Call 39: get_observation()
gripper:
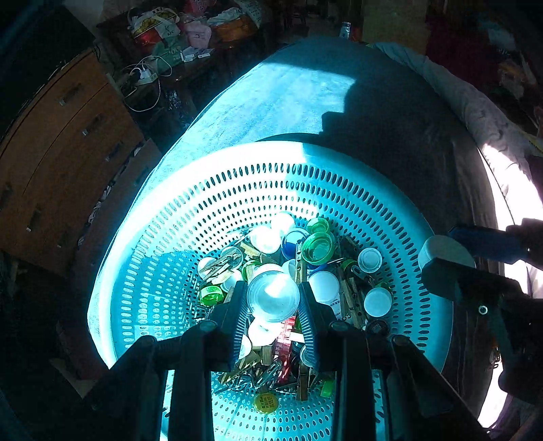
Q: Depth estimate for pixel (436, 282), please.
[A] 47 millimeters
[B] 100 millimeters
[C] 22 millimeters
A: B
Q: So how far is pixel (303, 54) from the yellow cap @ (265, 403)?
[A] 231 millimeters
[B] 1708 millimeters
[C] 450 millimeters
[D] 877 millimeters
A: D
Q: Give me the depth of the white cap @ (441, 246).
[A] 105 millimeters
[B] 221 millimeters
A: A
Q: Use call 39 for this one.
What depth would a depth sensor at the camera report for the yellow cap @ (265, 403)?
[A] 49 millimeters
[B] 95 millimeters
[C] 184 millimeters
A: C
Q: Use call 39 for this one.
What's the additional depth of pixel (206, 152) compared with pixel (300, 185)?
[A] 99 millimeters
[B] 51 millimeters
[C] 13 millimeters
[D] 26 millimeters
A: A
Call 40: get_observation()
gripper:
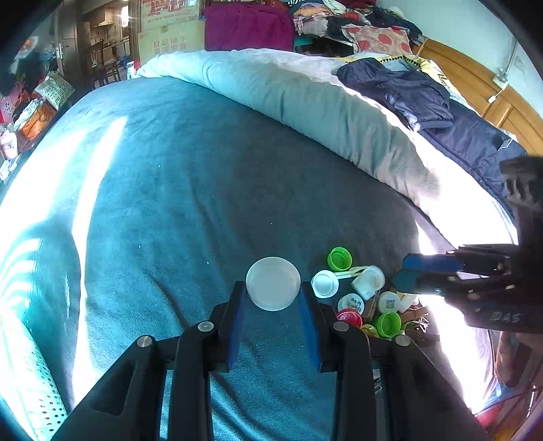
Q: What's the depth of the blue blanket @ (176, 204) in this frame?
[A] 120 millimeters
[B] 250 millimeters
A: B
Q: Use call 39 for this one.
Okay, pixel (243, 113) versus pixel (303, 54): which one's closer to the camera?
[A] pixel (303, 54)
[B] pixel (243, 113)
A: B
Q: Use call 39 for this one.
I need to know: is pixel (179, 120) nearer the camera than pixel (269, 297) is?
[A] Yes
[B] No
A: B
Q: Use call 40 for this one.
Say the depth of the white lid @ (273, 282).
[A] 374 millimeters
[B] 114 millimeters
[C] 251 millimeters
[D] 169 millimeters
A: B
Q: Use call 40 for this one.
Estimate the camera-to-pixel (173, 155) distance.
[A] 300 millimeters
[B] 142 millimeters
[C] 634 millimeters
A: A
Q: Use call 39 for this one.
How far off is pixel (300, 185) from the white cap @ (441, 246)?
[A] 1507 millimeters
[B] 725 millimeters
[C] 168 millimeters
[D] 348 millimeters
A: C
